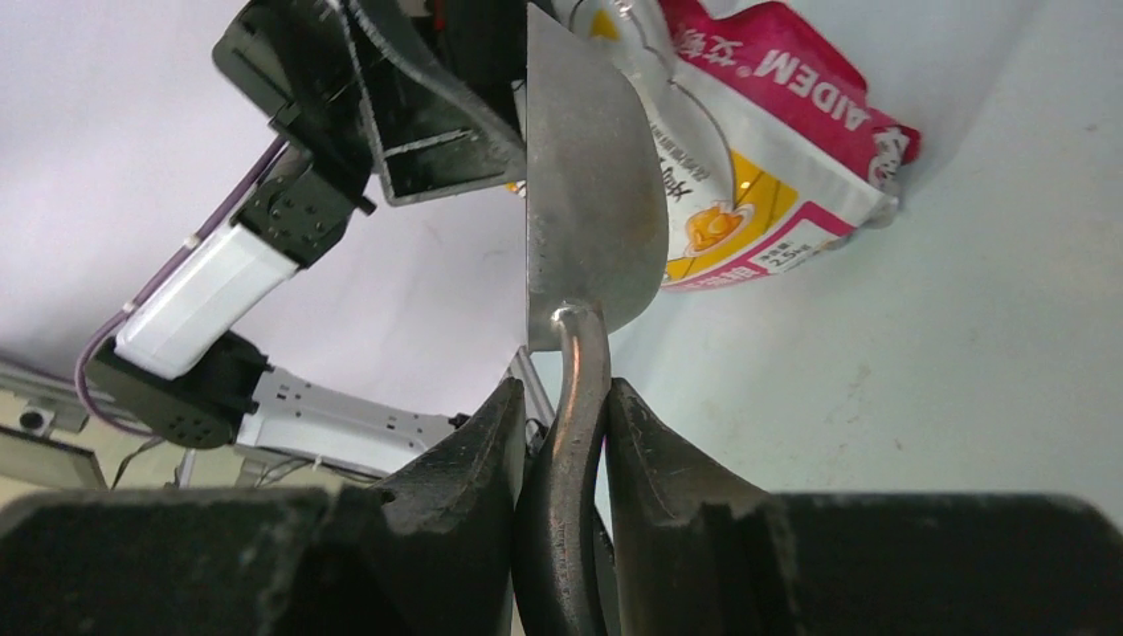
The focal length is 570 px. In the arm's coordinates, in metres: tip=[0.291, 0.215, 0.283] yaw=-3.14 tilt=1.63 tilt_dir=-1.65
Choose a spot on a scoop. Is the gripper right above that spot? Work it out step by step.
Scoop: pixel (595, 179)
Going straight down, the gripper lands at: (1065, 596)
Error right in the image: about 0.036 m, ignoring height (the point only appears left of the landing spot because of the viewpoint)
Error up in the image: about 0.041 m
Image right, in the arm's axes = (cos(yaw), sin(yaw)) = (cos(-3.14), sin(-3.14)) = (-1.000, -0.002)
Image up, in the arm's axes = (-sin(yaw), cos(yaw)) = (0.002, -1.000)
Move = error right * image right + error up * image up = 0.036 * (-1.000, -0.002) + 0.041 * (0.002, -1.000) = (-0.036, -0.041) m
New position = tip + move = (0.291, 0.215) + (-0.036, -0.041) = (0.255, 0.174) m
Distance to move = sqrt((-0.036)^2 + (-0.041)^2) = 0.055 m
Lined up (within 0.02 m)? 0.055 >= 0.02, so no
